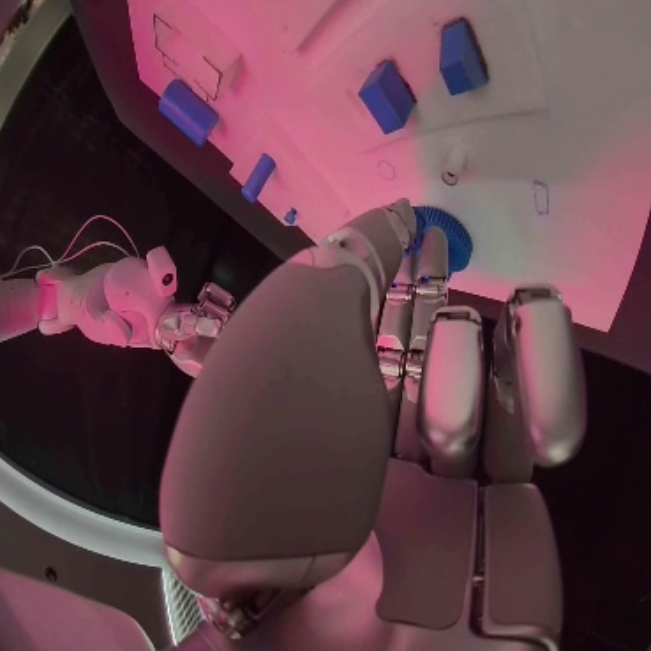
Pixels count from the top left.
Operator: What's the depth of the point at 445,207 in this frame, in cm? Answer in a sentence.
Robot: The point at 445,207 sits 14.3 centimetres from the camera.
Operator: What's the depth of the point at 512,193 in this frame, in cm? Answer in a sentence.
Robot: The point at 512,193 sits 9.7 centimetres from the camera.
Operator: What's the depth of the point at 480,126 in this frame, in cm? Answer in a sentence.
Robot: The point at 480,126 sits 8.1 centimetres from the camera.
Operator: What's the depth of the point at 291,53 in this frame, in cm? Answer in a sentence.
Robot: The point at 291,53 sits 10.3 centimetres from the camera.
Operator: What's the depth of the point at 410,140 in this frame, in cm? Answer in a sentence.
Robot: The point at 410,140 sits 11.5 centimetres from the camera.
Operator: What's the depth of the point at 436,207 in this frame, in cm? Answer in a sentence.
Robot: The point at 436,207 sits 14.9 centimetres from the camera.
